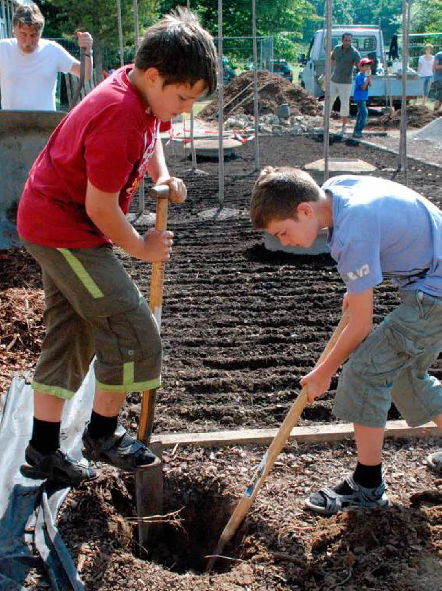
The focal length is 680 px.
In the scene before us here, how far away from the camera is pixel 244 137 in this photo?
1839cm

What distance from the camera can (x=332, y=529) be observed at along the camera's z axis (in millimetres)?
2695

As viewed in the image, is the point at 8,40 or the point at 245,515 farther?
the point at 8,40

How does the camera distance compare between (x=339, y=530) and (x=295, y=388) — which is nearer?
(x=339, y=530)

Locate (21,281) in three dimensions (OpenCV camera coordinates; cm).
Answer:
(-154, -10, 529)

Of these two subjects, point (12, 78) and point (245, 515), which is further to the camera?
point (12, 78)

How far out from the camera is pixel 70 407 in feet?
11.8

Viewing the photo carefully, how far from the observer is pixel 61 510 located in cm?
279

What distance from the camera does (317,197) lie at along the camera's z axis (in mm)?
2504

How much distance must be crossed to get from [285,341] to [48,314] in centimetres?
207

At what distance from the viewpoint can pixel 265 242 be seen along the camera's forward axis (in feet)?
21.3

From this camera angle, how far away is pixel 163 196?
2775 millimetres

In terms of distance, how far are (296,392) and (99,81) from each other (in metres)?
22.1

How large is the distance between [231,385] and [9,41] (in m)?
4.08

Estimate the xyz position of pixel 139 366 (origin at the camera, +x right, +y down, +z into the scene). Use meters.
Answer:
(-0.32, 0.28, 2.70)

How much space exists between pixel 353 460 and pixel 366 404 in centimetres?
67

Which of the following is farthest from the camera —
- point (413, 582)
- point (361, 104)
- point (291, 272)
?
point (361, 104)

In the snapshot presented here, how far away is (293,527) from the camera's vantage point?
2.76m

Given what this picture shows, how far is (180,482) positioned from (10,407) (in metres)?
1.00

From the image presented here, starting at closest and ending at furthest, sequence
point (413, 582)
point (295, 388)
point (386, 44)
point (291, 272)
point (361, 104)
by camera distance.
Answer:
point (413, 582) < point (295, 388) < point (291, 272) < point (361, 104) < point (386, 44)

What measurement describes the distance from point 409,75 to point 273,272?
19181 mm

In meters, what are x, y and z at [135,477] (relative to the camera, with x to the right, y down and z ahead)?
(-0.37, 0.78, 2.96)

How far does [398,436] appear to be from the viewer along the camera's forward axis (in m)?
3.36
